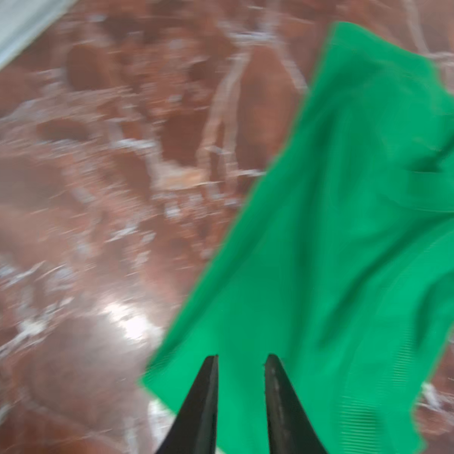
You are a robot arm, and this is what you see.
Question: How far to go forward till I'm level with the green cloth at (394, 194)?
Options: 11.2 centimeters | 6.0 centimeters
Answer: 11.2 centimeters

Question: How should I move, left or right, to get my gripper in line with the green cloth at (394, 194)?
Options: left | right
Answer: right

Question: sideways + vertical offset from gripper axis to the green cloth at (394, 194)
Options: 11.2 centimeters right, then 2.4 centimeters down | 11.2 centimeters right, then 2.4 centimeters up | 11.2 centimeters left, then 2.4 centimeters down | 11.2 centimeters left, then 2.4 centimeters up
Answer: 11.2 centimeters right, then 2.4 centimeters up

